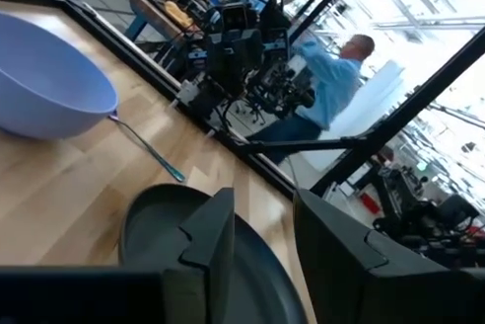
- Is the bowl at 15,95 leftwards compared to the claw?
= yep
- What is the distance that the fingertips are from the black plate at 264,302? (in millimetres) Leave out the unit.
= 342
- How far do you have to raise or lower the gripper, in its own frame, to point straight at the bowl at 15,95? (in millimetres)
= up by 7
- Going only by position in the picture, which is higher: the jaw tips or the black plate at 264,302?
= the jaw tips
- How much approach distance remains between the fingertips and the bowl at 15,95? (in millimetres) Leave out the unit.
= 166
